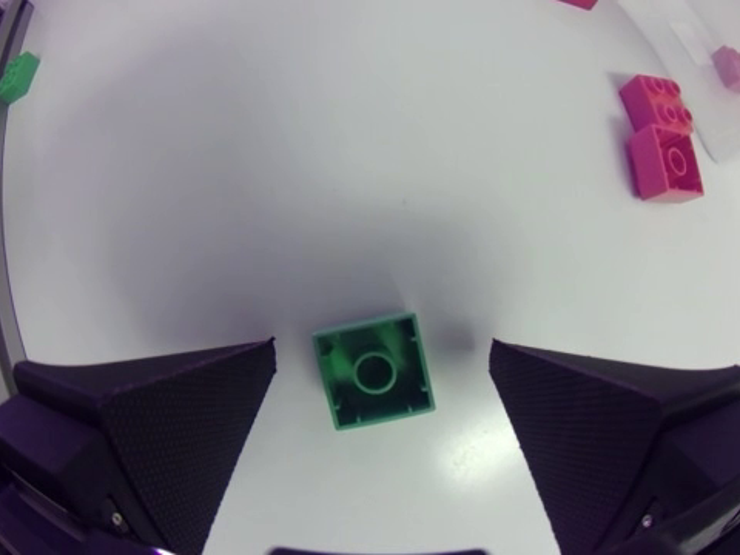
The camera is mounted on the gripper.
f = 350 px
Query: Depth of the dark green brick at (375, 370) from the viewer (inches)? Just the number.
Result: 4
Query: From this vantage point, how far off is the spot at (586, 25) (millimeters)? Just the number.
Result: 131
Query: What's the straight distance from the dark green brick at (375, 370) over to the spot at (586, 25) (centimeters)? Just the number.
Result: 21
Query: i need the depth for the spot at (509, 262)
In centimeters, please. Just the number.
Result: 13
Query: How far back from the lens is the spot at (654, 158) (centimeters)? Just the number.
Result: 11
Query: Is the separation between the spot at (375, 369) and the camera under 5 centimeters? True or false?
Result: false
